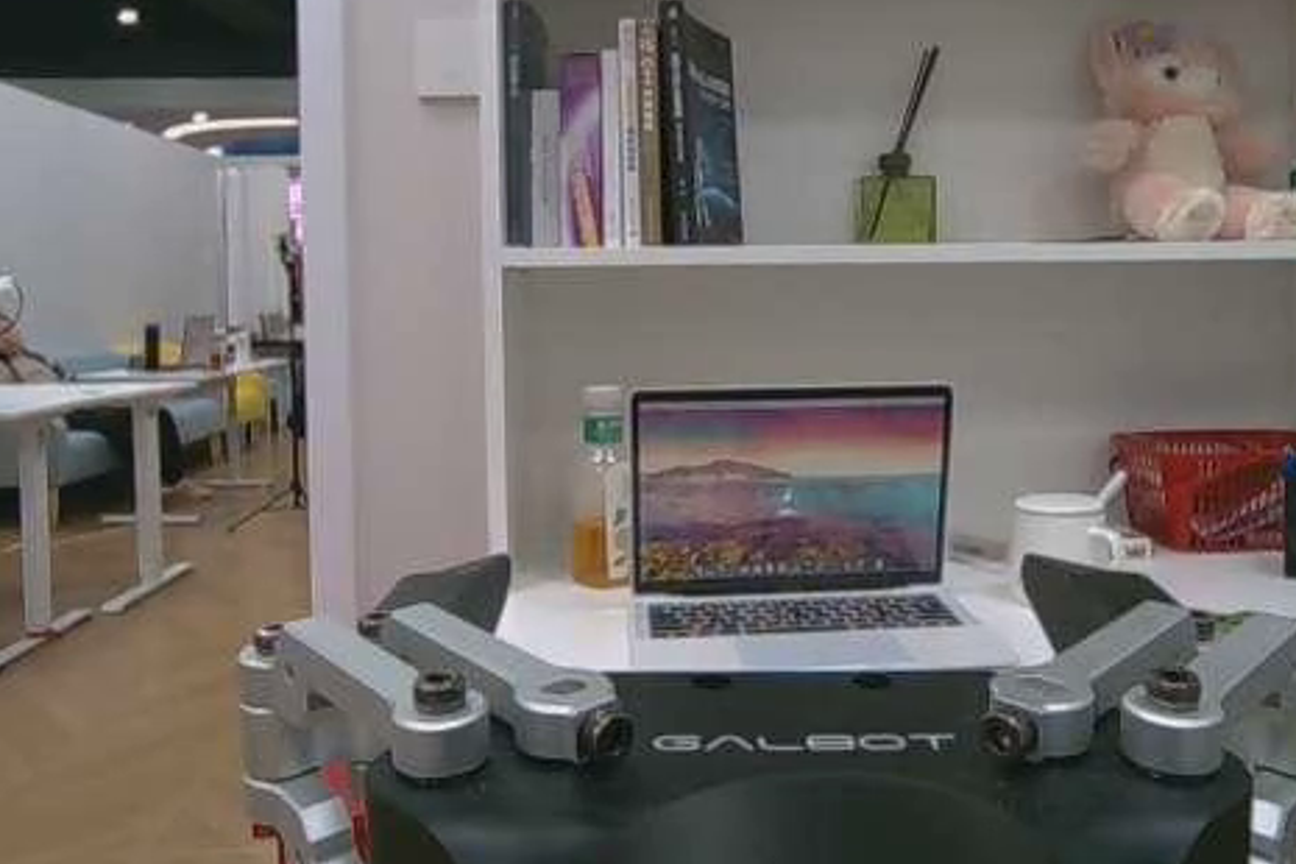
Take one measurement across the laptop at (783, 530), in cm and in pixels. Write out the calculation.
Physical size ~ 28.6 cm
Edge pixels: (634, 533), (943, 527)
Size in the image = sqrt((943 - 634)**2 + (533 - 527)**2) = 309 px
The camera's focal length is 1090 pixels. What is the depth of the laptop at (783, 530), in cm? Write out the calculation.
Distance = focal length * physical size / size in the image = 1090 * 28.6 / 309 = 100.9 cm
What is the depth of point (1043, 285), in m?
1.31
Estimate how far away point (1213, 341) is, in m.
1.33
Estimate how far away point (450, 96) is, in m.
1.26
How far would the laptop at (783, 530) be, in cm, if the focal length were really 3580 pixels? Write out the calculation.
Distance = focal length * physical size / size in the image = 3580 * 28.6 / 309 = 331.4 cm
